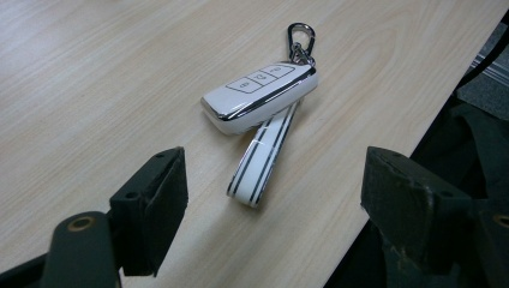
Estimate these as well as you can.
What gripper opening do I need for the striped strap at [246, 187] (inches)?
approximately 0.6 in
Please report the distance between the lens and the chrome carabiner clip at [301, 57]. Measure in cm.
approximately 17.8 cm
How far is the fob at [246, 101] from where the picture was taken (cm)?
approximately 14.1 cm
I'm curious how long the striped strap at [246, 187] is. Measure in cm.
approximately 5.3 cm
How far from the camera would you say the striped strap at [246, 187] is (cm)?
approximately 13.5 cm
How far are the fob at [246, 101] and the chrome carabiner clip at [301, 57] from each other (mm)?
approximately 64 mm
